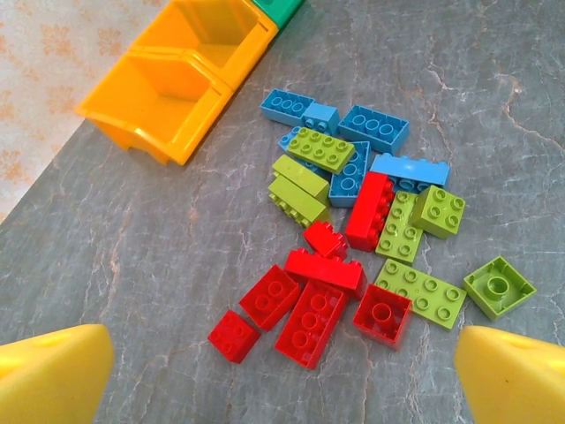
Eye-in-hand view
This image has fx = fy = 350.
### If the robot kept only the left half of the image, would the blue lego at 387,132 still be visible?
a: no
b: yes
a: no

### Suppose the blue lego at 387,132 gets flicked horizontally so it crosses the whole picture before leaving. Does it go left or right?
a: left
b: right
a: left

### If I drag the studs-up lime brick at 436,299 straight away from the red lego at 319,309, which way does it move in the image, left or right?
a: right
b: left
a: right

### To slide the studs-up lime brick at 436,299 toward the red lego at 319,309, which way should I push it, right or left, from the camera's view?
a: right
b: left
b: left

